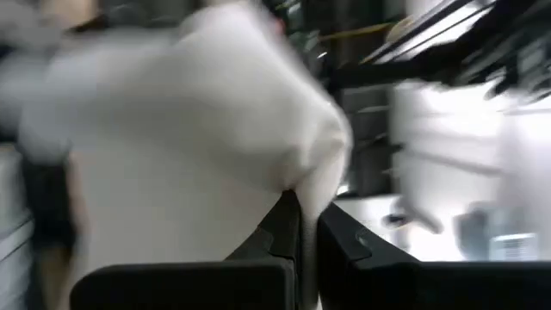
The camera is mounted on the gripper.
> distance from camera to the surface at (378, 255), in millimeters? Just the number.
60
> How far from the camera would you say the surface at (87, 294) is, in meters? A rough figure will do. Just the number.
0.04
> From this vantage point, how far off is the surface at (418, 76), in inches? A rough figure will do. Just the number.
16
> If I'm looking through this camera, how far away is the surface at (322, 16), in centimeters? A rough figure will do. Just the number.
338
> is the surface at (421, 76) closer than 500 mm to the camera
Yes.
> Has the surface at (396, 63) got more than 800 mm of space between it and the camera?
No.
